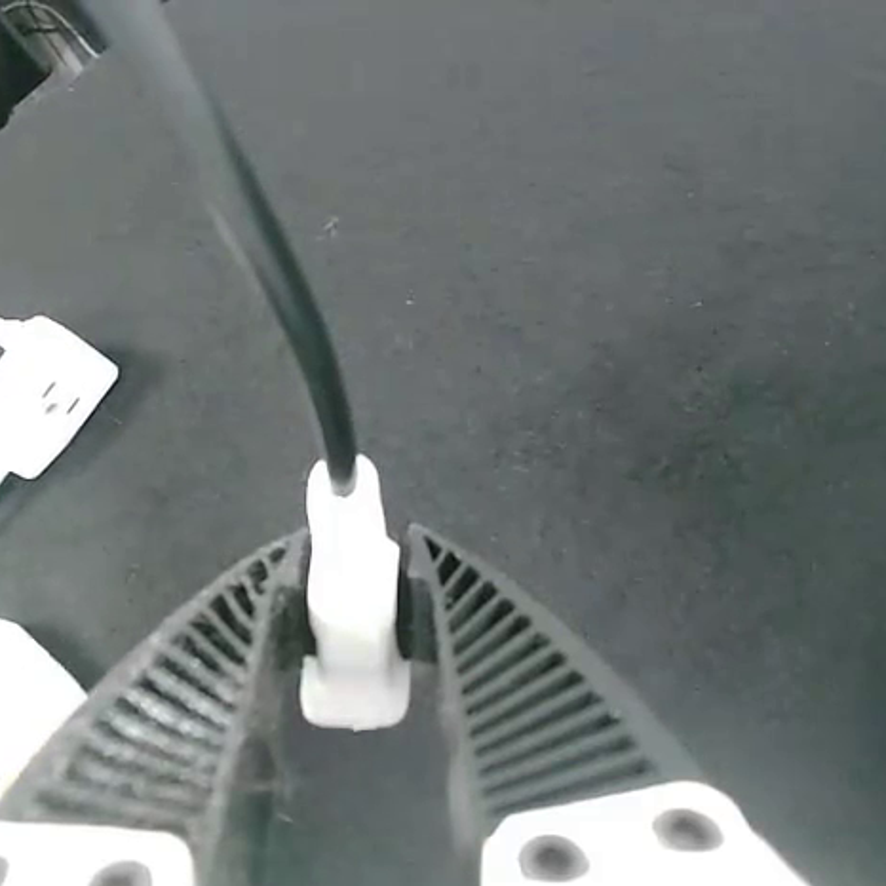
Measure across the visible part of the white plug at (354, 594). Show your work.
Actual size ≈ 1.3 cm
Edges: (307, 594), (396, 594)
Size in the image = 396 - 307 = 89 px
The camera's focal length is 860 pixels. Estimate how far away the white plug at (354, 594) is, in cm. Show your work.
Distance from the camera = focal length · actual size / size in the image = 860 · 1.3 / 89 = 12.6 cm
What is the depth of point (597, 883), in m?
0.073
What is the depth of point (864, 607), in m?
0.201
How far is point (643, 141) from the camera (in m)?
0.268
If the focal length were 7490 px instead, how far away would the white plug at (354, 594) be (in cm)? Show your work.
Distance from the camera = focal length · actual size / size in the image = 7490 · 1.3 / 89 = 109.4 cm
